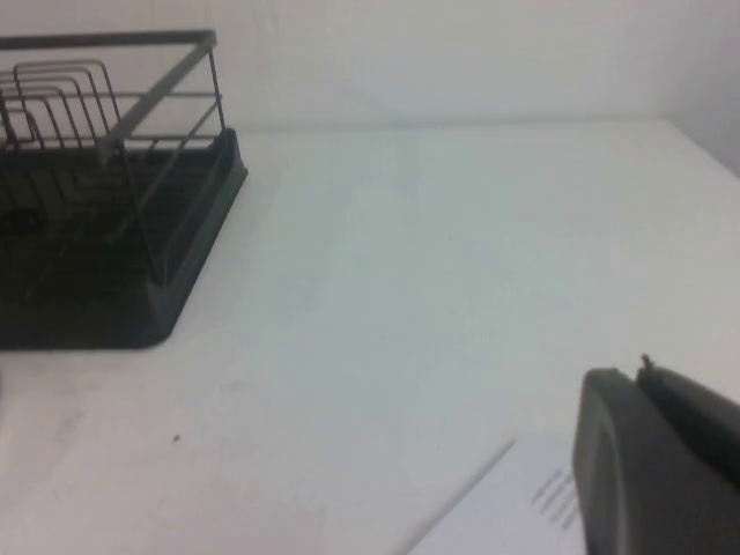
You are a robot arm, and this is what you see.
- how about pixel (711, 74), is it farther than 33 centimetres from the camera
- Yes
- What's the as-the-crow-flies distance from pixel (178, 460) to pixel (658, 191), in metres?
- 0.449 metres
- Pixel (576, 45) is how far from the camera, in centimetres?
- 71.2 centimetres
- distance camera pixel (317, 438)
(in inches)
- 13.6 inches
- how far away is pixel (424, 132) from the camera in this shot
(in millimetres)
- 744 millimetres
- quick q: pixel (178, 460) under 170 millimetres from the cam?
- No
